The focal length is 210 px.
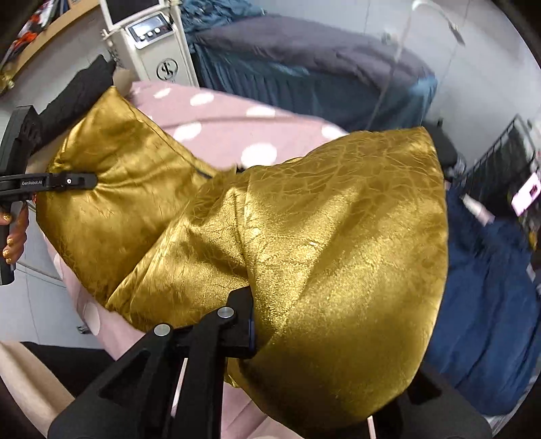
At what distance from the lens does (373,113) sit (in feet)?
2.021

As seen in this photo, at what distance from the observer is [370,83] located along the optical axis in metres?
0.533

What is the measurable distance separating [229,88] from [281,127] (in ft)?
3.426

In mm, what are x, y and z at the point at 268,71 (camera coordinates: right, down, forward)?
(-8, -741, 856)

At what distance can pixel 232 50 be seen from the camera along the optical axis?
90.7cm

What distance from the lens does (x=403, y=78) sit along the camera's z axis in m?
0.507

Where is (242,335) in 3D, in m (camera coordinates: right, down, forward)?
(-0.010, 0.042, 0.064)

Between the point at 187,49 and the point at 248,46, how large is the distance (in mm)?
324

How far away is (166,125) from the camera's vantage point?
494 millimetres

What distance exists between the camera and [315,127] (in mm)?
490

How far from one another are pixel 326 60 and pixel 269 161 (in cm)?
58.3

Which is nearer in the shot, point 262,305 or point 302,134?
point 262,305

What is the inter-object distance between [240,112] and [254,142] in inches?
5.27

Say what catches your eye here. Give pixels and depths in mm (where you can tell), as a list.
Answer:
- grey duvet (304,51): 700 mm
- blue garment (490,304)

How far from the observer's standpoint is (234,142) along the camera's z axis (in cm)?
45.6

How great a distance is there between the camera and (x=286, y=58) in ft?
2.403

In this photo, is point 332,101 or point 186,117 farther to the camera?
point 332,101

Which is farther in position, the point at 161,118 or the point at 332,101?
the point at 332,101
